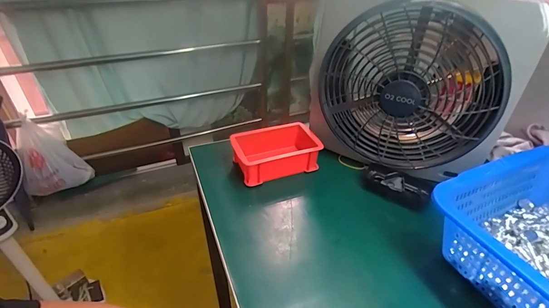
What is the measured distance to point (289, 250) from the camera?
1.351ft

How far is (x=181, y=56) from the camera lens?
1243 mm

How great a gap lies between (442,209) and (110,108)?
1373mm

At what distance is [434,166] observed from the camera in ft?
1.641

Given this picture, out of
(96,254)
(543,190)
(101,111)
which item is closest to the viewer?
(543,190)

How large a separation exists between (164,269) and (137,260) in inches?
5.84

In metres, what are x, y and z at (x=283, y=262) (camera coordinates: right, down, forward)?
(0.012, 0.143, 0.395)

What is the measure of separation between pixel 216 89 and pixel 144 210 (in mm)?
775

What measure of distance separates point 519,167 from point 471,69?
0.152 metres

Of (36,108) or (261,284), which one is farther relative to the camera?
(36,108)

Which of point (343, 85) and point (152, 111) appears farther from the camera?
point (152, 111)

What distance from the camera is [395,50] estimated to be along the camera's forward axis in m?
0.456

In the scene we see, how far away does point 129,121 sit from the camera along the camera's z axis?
139.8 cm

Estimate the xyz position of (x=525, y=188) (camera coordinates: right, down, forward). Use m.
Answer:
(0.369, 0.050, 0.444)

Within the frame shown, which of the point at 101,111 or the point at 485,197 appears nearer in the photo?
the point at 485,197

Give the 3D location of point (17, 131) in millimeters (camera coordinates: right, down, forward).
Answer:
(-1032, -90, 1208)

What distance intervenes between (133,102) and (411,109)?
125.3 cm

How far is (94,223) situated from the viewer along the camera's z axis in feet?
5.048

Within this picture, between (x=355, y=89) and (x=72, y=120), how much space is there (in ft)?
4.323

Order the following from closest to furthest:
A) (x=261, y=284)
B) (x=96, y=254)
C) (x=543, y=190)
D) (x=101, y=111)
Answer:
(x=261, y=284)
(x=543, y=190)
(x=101, y=111)
(x=96, y=254)

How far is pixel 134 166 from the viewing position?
1.562 metres

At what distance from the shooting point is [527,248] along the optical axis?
0.373 meters

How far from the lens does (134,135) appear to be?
1.430 m
